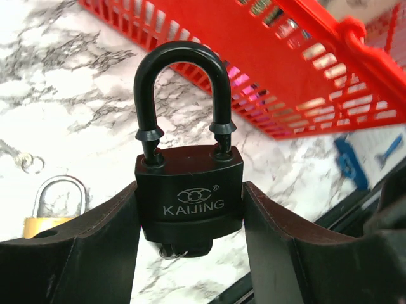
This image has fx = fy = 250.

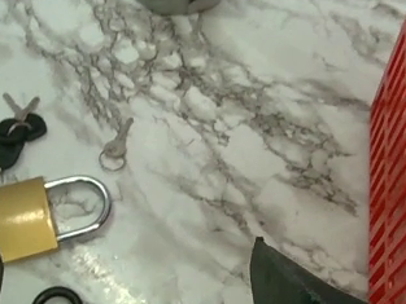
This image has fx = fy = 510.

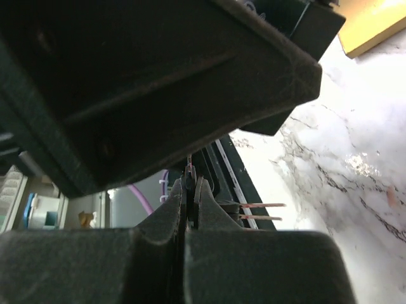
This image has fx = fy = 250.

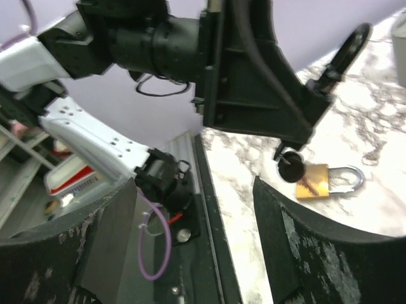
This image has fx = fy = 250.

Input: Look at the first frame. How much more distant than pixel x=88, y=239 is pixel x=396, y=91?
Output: 14.1 centimetres
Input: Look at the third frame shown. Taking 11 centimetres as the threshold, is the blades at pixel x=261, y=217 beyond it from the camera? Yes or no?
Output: Yes
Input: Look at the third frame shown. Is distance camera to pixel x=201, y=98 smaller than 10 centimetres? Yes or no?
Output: Yes
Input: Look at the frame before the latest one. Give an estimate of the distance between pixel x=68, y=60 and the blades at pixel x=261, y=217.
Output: 21.0 centimetres
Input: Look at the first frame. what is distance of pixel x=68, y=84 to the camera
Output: 32.7 centimetres
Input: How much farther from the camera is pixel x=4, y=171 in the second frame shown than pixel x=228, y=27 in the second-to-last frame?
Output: 36.3 centimetres
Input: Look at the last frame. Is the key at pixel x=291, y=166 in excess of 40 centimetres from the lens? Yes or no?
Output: No
